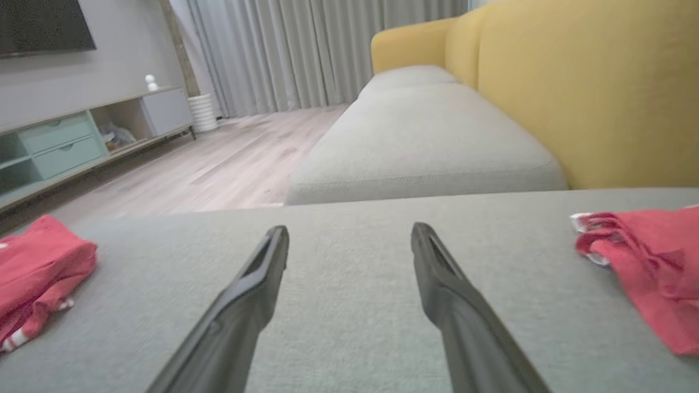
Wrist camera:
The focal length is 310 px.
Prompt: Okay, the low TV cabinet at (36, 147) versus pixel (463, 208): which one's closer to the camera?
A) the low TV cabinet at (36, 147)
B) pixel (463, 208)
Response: B

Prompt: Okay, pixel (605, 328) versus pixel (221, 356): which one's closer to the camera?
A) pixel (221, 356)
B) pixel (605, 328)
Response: A

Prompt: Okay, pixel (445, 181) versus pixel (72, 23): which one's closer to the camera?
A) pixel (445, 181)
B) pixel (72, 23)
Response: A

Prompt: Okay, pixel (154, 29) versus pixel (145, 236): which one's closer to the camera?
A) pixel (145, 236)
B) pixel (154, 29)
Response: A

